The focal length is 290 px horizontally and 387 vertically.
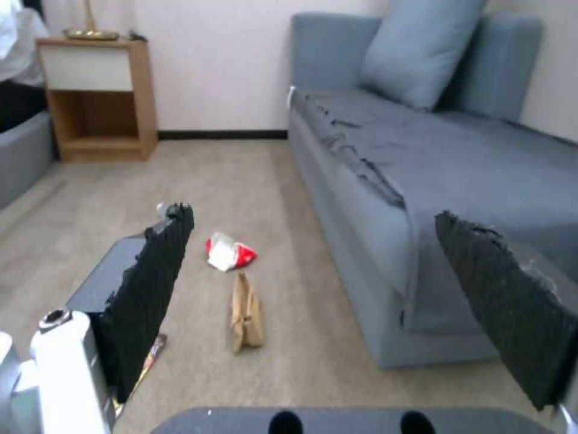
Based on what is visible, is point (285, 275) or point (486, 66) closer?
point (285, 275)

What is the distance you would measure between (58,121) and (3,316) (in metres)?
0.98

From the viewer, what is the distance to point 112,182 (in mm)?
1336

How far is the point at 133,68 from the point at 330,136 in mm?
1107

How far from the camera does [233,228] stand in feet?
3.58

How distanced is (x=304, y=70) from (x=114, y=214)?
1.14 meters

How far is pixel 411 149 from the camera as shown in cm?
77.9

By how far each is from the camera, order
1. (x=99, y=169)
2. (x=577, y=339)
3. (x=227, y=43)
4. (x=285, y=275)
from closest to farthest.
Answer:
(x=577, y=339)
(x=285, y=275)
(x=99, y=169)
(x=227, y=43)

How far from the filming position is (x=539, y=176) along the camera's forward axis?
0.67 m

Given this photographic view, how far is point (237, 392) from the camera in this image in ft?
2.00

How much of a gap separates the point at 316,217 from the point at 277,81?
951 mm

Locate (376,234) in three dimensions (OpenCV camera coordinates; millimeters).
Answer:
(170, 24, 572)

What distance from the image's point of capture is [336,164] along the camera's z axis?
0.81 meters

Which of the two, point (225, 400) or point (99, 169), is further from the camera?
point (99, 169)

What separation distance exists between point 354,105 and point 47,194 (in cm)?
130.1

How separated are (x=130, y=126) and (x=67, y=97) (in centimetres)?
31.8

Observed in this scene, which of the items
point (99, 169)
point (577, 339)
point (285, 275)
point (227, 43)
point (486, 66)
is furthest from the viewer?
point (227, 43)

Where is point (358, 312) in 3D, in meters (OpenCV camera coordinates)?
(0.178, 0.182, 0.754)

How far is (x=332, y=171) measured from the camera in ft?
2.76

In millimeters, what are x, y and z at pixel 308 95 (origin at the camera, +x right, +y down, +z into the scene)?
(82, -402, 1272)

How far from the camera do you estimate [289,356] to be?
2.242 ft

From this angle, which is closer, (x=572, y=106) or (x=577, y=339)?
(x=577, y=339)

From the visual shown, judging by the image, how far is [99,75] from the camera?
1376 millimetres
